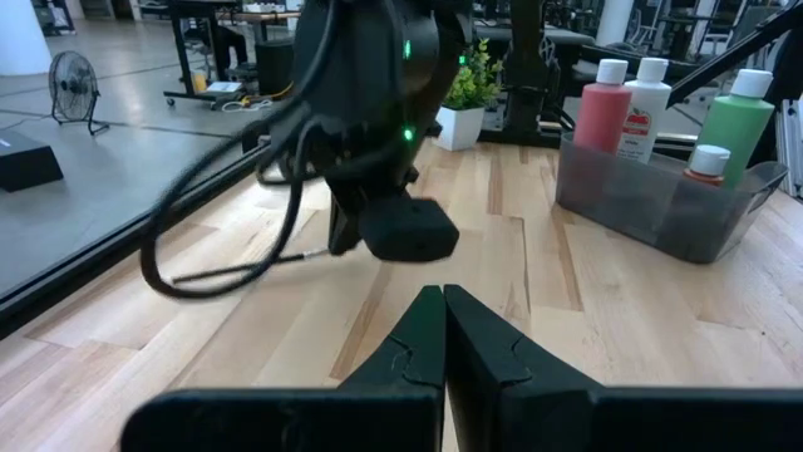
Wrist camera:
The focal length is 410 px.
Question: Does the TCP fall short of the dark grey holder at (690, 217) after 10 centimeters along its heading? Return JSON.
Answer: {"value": true}

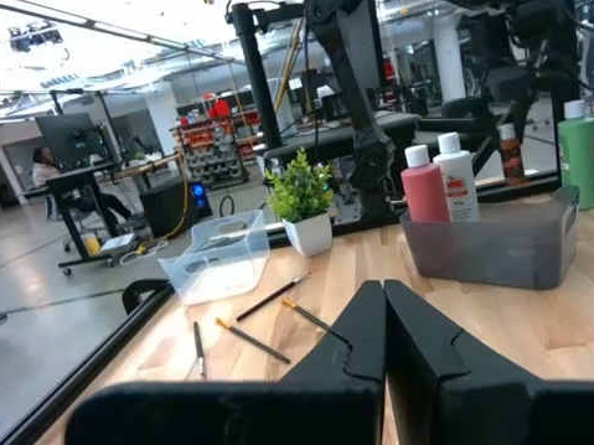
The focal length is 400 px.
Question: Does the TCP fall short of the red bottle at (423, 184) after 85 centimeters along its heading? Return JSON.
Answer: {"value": false}

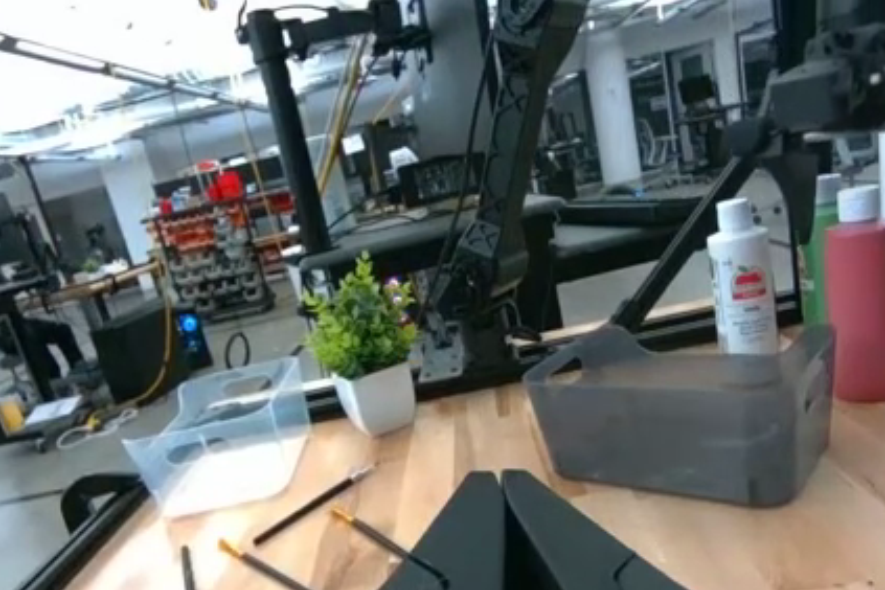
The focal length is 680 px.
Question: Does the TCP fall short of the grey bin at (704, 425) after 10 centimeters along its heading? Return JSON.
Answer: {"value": true}

